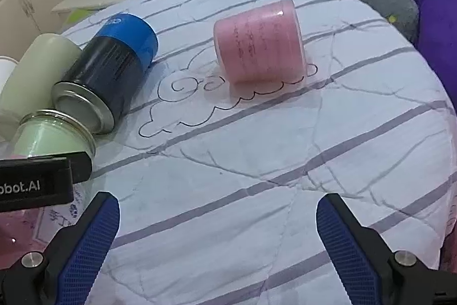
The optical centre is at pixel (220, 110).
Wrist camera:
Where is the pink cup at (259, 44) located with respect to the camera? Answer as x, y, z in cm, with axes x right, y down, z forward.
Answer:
(3.3, -5.5, 22.8)
